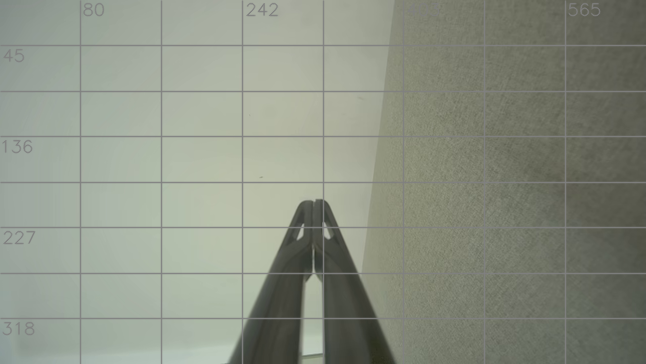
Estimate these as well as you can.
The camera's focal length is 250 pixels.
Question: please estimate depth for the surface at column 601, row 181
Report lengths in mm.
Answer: 106 mm

